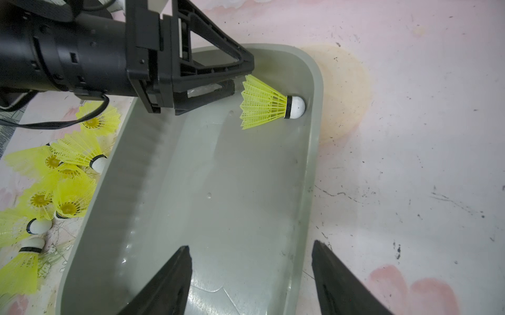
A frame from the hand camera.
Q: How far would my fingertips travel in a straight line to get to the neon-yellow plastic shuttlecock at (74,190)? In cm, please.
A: roughly 35 cm
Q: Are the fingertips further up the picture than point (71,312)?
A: yes
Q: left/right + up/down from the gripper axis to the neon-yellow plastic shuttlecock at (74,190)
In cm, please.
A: 29 cm to the left, 9 cm down
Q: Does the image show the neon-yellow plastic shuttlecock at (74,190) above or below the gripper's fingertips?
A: above
